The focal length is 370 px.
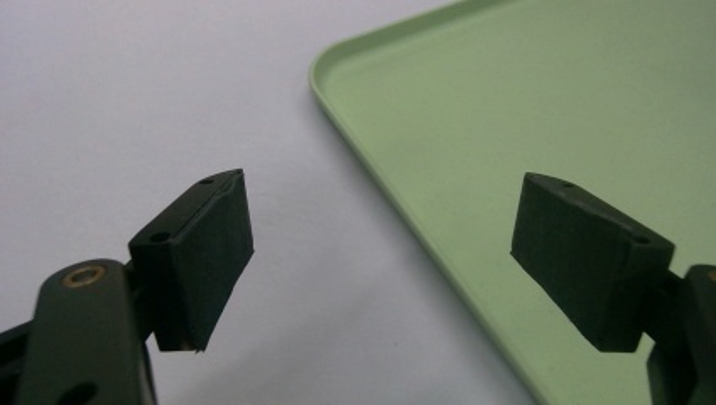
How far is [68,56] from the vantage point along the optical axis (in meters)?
0.23

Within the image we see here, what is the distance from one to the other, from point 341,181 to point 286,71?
0.09m

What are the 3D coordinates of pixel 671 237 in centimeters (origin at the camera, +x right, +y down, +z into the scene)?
(13.9, 1.6, 16.0)

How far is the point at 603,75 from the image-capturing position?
219 millimetres

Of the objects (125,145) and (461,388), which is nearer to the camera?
(461,388)

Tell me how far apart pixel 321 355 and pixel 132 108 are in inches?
6.88

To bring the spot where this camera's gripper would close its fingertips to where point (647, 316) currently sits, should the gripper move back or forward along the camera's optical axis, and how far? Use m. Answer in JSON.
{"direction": "back", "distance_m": 0.040}

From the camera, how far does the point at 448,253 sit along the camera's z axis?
6.15 inches

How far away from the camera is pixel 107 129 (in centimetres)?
19.8

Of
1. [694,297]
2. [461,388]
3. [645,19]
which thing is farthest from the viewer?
[645,19]

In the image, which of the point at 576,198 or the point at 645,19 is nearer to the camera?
the point at 576,198

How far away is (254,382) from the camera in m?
0.13

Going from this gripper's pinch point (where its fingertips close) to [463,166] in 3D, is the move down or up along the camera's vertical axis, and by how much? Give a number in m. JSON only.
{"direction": "up", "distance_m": 0.024}

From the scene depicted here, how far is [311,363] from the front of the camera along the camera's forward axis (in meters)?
0.13

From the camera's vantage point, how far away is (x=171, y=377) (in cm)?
13.1

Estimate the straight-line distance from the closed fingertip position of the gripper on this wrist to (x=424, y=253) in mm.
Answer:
53

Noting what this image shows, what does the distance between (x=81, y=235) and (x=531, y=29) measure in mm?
286

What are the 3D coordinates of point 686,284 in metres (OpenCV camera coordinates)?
(0.060, 0.015, 0.066)

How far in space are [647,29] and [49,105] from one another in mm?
379

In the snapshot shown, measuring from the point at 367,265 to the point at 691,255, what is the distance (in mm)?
139

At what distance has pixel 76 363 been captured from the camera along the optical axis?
50mm

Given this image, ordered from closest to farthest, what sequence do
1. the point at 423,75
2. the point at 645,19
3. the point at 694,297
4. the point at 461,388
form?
1. the point at 694,297
2. the point at 461,388
3. the point at 423,75
4. the point at 645,19

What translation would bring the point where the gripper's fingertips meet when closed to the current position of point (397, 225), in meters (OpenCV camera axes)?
(0.008, 0.004, 0.054)

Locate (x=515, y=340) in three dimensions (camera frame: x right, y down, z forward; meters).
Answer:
(0.060, 0.052, 0.137)

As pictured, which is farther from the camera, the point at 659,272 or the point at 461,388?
the point at 461,388

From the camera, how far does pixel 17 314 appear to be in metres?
0.14

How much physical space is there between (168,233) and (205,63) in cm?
19.4
